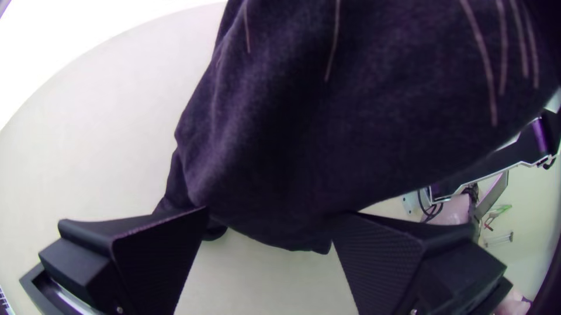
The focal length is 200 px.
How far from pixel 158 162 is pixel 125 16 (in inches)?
15.61

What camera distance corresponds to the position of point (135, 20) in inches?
11.56

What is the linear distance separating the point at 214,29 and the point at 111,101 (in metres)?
0.252

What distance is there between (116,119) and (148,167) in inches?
3.81

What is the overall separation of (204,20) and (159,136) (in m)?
0.291

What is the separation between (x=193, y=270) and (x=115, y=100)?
0.278m

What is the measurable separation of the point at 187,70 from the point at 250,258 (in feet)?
1.021

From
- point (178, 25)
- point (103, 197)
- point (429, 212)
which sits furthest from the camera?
point (429, 212)

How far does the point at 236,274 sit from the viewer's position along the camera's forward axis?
23.4 centimetres

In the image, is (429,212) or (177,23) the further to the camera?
(429,212)

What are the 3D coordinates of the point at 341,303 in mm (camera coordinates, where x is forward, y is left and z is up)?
(265, -129, -243)

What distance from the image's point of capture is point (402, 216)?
36.8cm

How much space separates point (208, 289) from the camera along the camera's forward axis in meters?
0.216

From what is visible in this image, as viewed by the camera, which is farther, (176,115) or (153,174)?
(176,115)

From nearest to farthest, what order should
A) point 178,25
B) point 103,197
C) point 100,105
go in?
point 103,197, point 100,105, point 178,25

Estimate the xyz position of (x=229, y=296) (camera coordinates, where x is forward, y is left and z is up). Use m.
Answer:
(0.221, 0.049, -0.179)

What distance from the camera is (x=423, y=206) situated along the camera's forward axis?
38.2 centimetres

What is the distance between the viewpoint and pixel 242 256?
245 mm

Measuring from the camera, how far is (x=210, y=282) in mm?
220

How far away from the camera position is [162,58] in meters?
0.290

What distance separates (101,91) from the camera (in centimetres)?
23.7

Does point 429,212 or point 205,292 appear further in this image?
point 429,212

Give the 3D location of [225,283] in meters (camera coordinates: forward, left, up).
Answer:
(0.226, 0.054, -0.160)
